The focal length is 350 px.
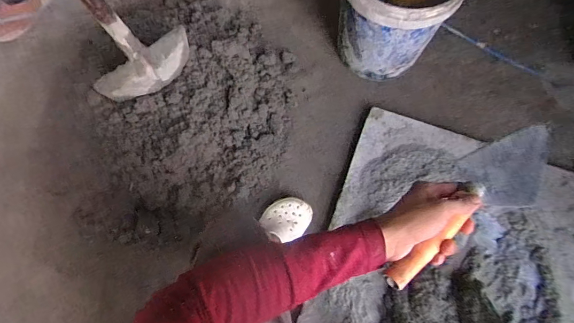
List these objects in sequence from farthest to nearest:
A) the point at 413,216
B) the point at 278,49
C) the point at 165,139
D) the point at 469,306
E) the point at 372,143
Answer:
the point at 278,49
the point at 372,143
the point at 165,139
the point at 469,306
the point at 413,216

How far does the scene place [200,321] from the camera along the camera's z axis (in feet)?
1.11

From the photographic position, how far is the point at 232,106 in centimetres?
93.1

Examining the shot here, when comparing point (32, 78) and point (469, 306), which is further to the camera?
point (32, 78)

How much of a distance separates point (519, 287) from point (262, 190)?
0.65 m

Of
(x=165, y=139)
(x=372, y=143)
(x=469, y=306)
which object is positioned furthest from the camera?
(x=372, y=143)

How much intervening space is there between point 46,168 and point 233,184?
509mm

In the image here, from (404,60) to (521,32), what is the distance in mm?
657

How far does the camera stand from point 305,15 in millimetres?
1107

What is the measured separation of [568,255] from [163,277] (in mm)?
981

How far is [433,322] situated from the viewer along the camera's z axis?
2.447ft

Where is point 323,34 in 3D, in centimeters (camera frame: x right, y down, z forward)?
(11.2, -39.3, 108.1)

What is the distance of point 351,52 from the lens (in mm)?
976

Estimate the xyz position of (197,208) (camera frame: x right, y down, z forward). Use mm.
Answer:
(-230, 121, 894)

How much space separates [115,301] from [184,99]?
0.52m

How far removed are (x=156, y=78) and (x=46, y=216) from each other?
46.2 cm

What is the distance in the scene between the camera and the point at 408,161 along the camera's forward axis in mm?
906

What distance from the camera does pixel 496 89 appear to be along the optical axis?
1.03 meters

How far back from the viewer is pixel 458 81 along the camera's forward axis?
1024 millimetres

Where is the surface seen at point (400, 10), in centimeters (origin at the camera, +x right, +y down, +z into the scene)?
(24.3, -32.1, 74.5)

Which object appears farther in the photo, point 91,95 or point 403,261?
point 91,95

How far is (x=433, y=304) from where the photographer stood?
754mm

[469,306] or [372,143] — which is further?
[372,143]
